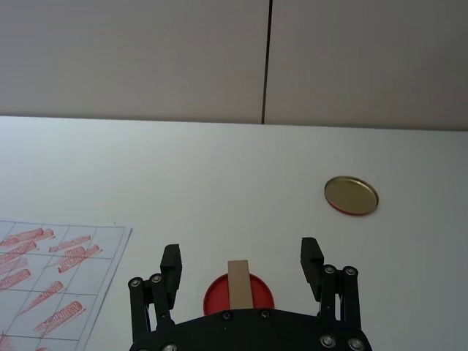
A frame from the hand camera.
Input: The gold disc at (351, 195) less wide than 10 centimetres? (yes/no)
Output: Yes
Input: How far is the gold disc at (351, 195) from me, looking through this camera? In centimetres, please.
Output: 34.7 centimetres
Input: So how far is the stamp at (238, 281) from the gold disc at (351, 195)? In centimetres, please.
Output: 18.8 centimetres
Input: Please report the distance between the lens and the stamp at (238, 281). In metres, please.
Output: 0.237 metres
